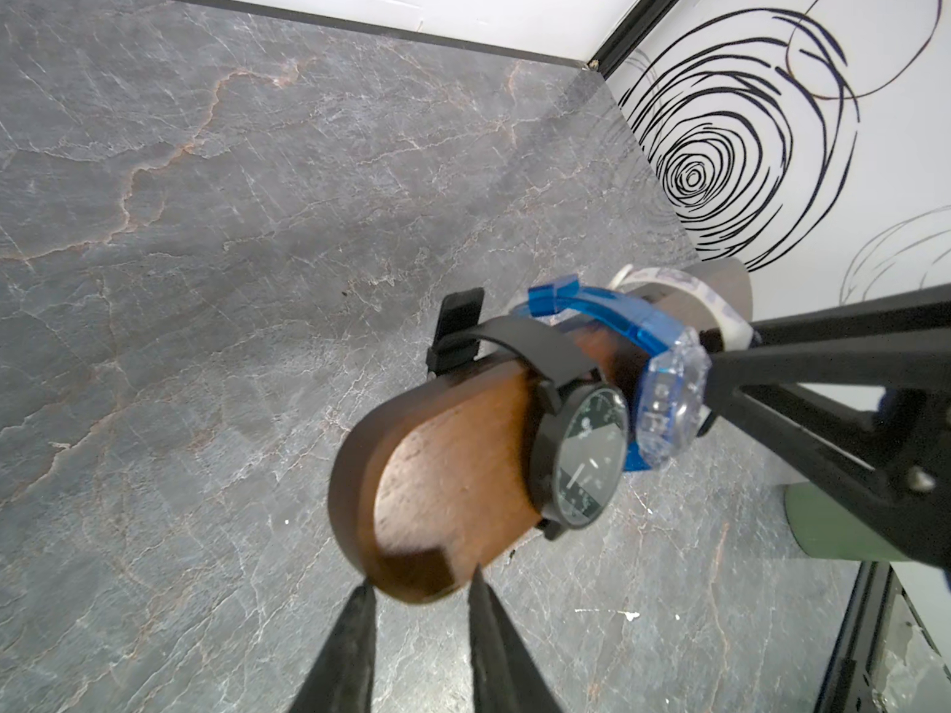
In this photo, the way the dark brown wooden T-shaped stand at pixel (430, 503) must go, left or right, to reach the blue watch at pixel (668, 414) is right.
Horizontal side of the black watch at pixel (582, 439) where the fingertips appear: left
